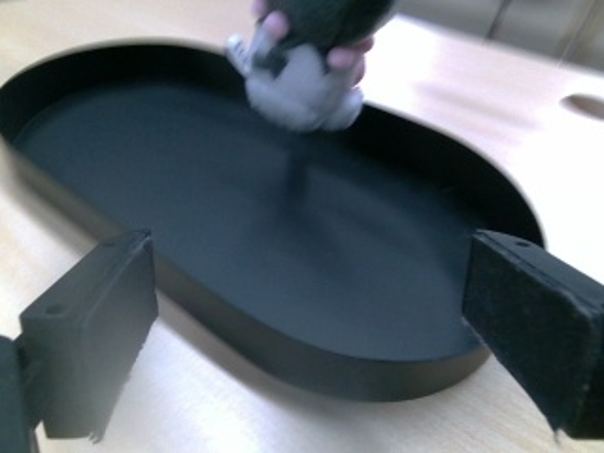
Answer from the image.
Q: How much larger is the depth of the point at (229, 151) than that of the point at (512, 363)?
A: About 15.9 cm.
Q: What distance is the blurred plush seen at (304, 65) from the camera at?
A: About 17.8 cm.
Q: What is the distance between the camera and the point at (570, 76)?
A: About 39.4 cm.
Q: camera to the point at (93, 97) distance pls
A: About 27.5 cm.
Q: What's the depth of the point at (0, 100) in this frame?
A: About 21.4 cm.
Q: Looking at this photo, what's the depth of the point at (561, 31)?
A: About 120.3 cm.
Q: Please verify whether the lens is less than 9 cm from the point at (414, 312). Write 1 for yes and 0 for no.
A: 0
